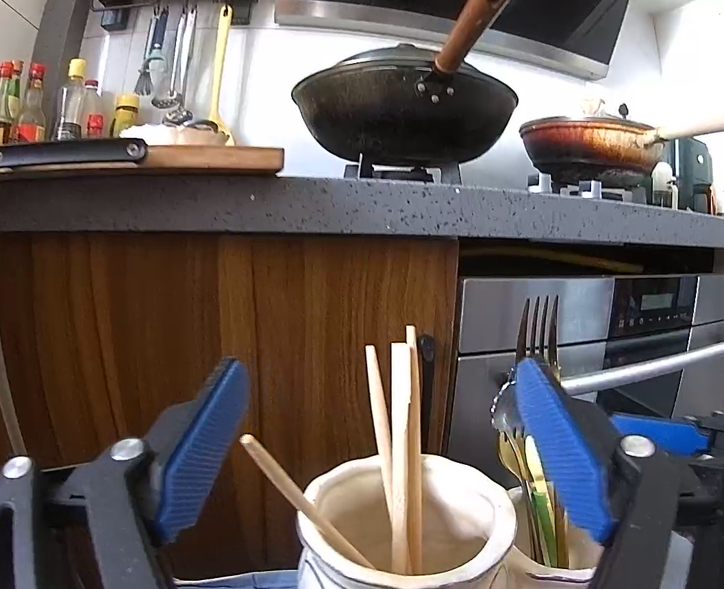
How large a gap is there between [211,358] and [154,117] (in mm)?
654

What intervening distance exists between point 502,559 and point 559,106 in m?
1.143

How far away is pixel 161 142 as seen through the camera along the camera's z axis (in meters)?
0.445

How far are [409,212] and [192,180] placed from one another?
0.175 m

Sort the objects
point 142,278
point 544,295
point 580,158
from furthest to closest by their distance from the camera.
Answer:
1. point 580,158
2. point 544,295
3. point 142,278

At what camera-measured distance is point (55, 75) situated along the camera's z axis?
1.790 feet

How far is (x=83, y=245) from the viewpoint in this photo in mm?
314

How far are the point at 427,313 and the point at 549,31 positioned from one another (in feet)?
2.935

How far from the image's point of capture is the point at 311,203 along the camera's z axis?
0.320 meters

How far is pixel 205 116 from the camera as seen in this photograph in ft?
2.622

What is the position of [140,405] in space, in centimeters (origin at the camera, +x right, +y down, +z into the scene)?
(-20.9, 10.9, 35.1)

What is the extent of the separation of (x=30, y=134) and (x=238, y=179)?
554 mm

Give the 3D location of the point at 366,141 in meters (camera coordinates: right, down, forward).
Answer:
(0.005, -0.211, 0.558)

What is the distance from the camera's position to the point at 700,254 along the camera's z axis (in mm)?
516

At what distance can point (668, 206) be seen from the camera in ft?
2.795

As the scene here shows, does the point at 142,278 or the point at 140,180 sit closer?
the point at 140,180

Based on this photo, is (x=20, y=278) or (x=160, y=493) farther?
(x=20, y=278)

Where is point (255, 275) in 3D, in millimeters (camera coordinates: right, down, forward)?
(-91, -15, 350)

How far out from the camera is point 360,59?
19.10 inches

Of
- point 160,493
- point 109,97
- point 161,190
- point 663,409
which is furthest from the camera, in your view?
point 109,97

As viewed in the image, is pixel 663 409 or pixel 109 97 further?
pixel 109 97

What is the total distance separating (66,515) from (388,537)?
0.489ft

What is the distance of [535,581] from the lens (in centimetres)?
14.5
